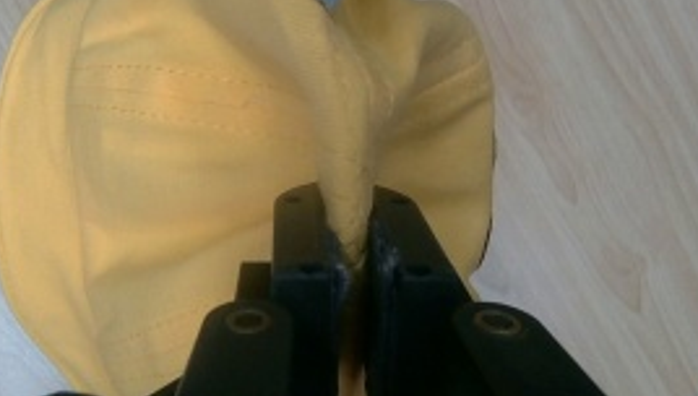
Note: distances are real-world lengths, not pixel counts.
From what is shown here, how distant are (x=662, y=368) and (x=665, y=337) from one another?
0.055 ft

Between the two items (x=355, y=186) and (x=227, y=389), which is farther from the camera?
(x=355, y=186)

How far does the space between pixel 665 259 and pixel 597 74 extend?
10.7 centimetres

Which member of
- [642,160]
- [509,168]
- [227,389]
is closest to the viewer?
[227,389]

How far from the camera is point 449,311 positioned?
0.08m

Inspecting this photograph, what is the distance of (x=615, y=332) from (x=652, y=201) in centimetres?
7.4

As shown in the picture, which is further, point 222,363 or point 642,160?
point 642,160

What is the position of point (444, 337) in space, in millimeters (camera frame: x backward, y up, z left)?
(-78, -19, -13)

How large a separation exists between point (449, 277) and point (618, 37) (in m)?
0.30

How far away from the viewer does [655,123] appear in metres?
0.33

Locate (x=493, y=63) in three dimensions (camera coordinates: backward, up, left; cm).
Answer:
(-30.9, 7.0, -7.4)

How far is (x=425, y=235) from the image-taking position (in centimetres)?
9.1

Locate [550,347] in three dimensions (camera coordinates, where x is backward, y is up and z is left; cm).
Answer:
(-7.0, -1.8, -2.4)

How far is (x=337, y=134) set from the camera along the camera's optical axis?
0.312 ft

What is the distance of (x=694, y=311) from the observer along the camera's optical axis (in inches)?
12.98

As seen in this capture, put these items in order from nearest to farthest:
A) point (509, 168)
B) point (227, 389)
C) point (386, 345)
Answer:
point (227, 389) → point (386, 345) → point (509, 168)

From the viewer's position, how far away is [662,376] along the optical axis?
321mm

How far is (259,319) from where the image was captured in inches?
2.87

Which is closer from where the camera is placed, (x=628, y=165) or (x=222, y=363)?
(x=222, y=363)

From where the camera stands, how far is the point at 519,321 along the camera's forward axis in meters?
0.07

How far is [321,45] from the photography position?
9.4 cm

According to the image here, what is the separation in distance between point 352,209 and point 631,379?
0.919 ft

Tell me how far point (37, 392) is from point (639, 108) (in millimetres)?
339
